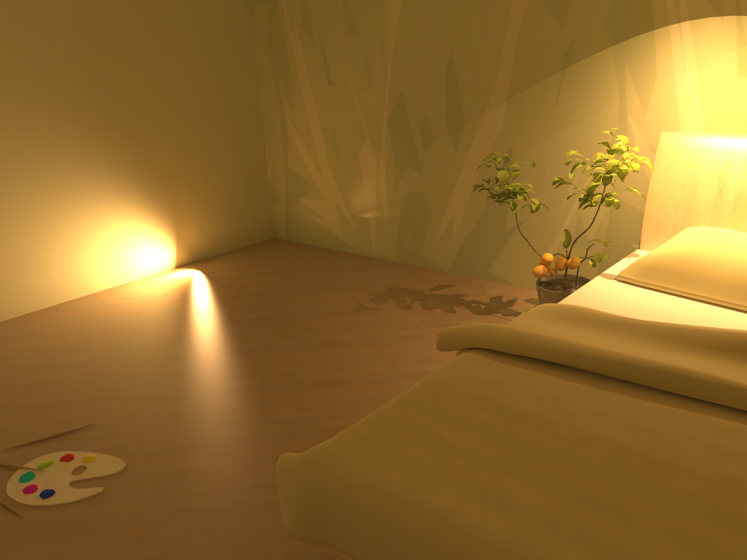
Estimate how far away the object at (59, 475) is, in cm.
216.8
